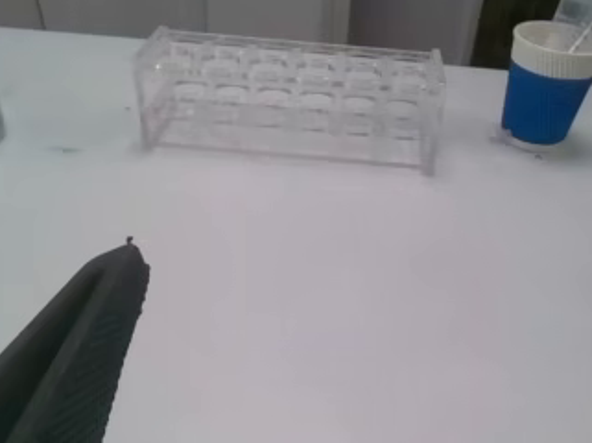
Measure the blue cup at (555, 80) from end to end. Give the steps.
True span: about 10.0 cm
Edges: (547, 145), (563, 23)
Span in the image = sqrt((563 - 547)^2 + (145 - 23)^2) = 123 px
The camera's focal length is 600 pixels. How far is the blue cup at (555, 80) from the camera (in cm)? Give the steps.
Depth = focal length * true span / span in the image = 600 * 10.0 / 123 = 48.8 cm
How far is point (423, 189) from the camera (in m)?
0.466
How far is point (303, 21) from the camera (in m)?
1.104
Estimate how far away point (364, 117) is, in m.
0.467
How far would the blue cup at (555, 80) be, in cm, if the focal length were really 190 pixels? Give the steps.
Depth = focal length * true span / span in the image = 190 * 10.0 / 123 = 15.4 cm
